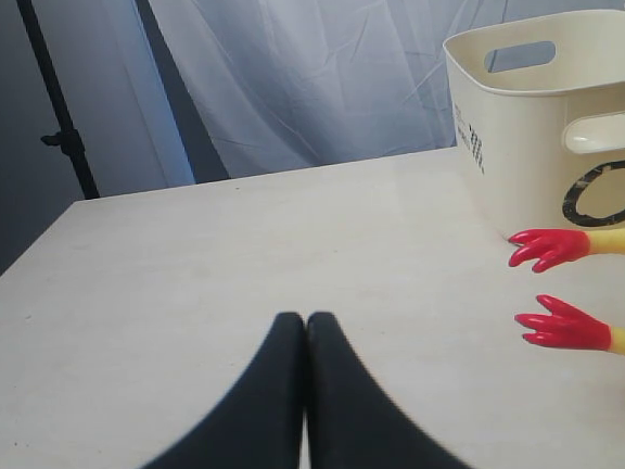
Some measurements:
**What is the distance between the camera and the spot at pixel 238,306, in cm?**
Around 48.5 centimeters

**From the camera, how far is the spot at pixel 537,200, in cm?**
Around 42.9 centimeters

**I want to know how far the spot at pixel 255,98 is from the spot at pixel 238,306. Use cm.**
Around 52.3 centimeters

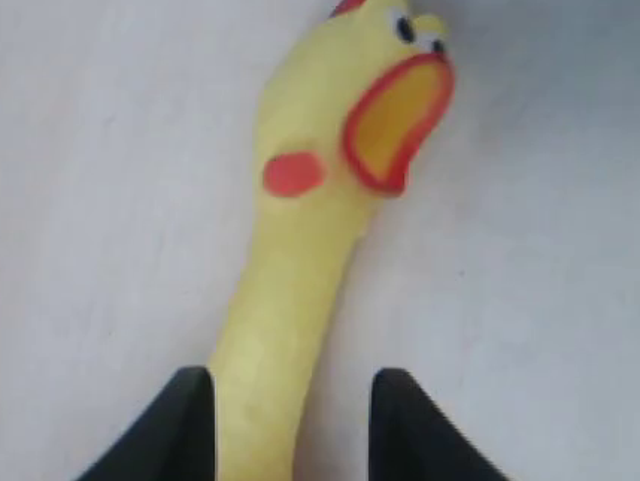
**What is the distance between the camera and the spot at pixel 88,135, in cm?**
Around 23.0 centimeters

**From the camera, how far is the spot at pixel 278,33, in cm?**
Around 21.9 centimeters

**I want to know how far the spot at pixel 534,181 is from the spot at pixel 278,33. Use cm.**
Around 8.6 centimeters

